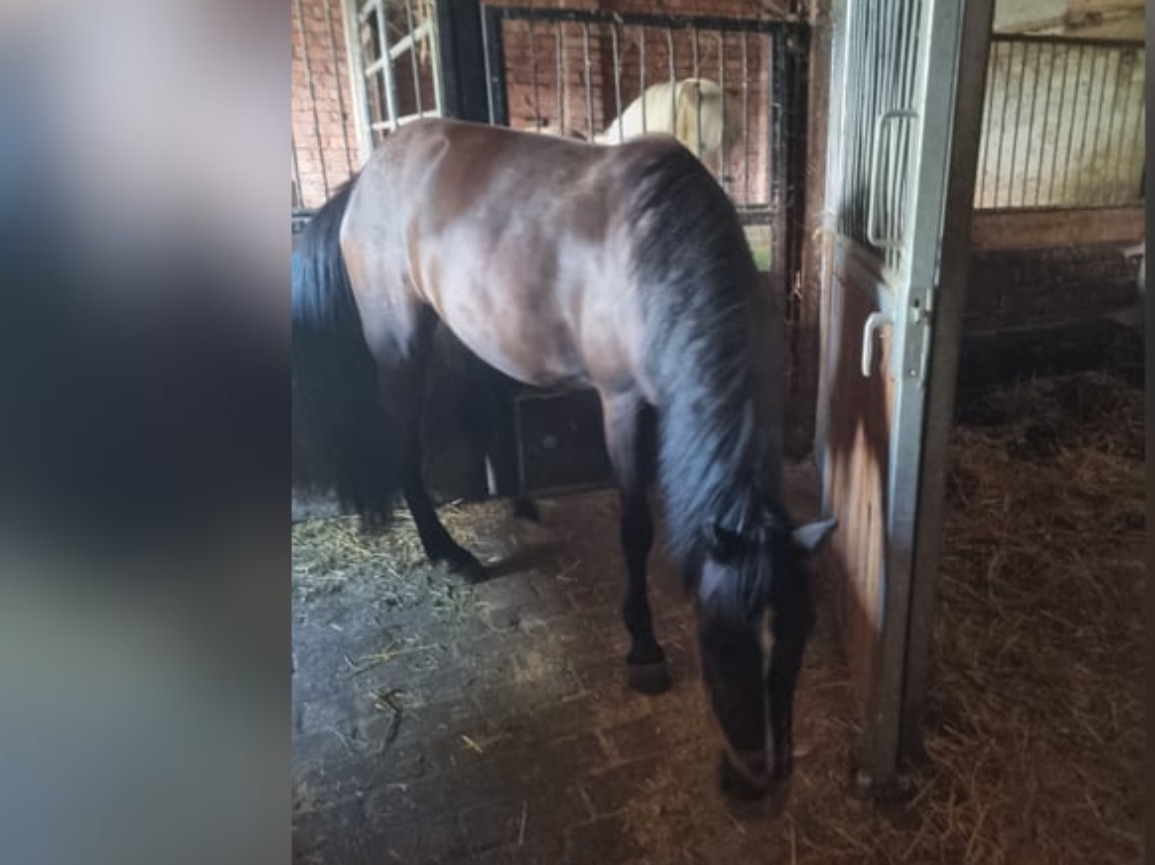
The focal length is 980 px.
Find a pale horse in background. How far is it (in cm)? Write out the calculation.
Position in the image: (675, 118)
Edge pixels: (596, 135), (723, 118)
Span in the image = √((723 − 596)² + (135 − 118)²) = 128 px
Real span ≈ 65.0 cm
Depth = focal length × real span ÷ span in the image = 980 × 65.0 ÷ 128 = 497.7 cm
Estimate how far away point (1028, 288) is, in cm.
715.6
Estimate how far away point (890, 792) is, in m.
3.60
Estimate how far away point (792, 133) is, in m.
5.49
